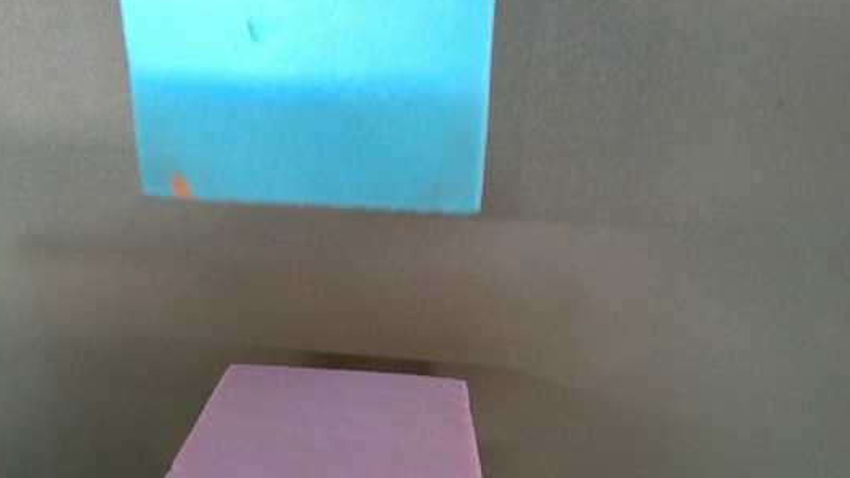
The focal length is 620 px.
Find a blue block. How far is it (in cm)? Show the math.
Pixel: (319, 69)
Endpoints: (130, 76), (489, 76)
Apparent size = 489 - 130 = 359 px
True size ≈ 5.8 cm
Depth = focal length · true size / apparent size = 620 · 5.8 / 359 = 10.0 cm
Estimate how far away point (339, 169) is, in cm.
10.5
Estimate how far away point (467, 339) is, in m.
0.175
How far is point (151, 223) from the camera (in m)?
0.174
